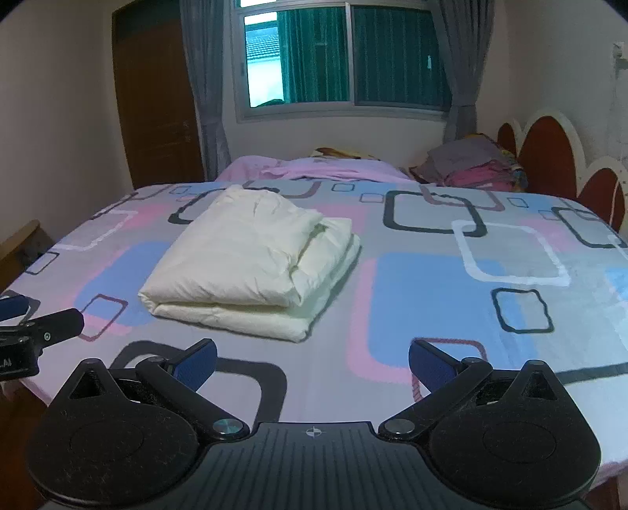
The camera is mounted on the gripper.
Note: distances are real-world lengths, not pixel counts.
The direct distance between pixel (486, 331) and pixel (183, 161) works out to 2.33 m.
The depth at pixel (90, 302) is 0.40 m.
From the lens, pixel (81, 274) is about 0.47 m away.
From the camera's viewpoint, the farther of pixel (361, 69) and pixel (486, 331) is pixel (361, 69).
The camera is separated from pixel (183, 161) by 2.03 m.
